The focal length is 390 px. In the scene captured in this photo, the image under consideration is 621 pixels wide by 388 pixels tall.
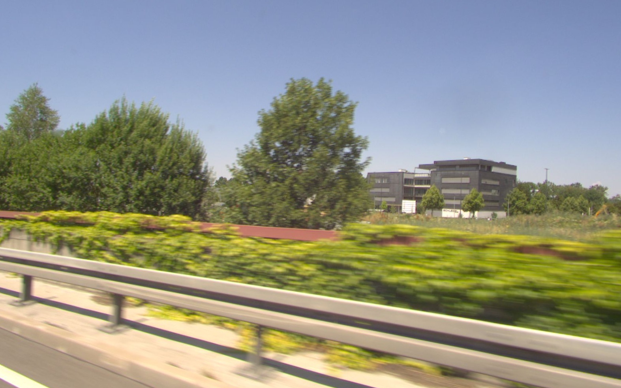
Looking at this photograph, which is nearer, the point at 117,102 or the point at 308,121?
the point at 308,121

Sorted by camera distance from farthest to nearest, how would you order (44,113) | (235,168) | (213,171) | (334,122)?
(44,113)
(213,171)
(235,168)
(334,122)

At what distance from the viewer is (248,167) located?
52.4ft

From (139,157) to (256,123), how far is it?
6466 mm

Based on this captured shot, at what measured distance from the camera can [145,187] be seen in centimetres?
1798

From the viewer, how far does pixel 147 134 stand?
61.9 ft

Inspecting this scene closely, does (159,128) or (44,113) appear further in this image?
(44,113)

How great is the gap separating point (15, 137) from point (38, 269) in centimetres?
2632

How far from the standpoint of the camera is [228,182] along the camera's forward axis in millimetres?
18391

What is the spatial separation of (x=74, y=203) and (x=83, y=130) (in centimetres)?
492

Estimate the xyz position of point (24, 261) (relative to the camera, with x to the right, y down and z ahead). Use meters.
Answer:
(-3.92, 0.88, 5.19)

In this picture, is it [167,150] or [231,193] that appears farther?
[167,150]

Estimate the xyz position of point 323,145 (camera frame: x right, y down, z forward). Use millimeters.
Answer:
(510, -1918, 15855)

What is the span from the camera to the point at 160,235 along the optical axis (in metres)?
5.44

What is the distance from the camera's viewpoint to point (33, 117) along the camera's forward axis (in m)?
27.0

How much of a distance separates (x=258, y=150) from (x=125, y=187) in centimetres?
642

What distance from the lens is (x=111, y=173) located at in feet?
58.0

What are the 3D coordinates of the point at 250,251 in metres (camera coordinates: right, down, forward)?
(-0.70, 0.64, 4.49)

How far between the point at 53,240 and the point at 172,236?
8.39 feet

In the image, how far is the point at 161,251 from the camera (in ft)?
16.5

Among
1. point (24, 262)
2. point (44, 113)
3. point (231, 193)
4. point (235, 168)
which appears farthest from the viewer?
point (44, 113)

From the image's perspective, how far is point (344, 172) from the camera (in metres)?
15.8

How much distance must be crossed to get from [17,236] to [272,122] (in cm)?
1031
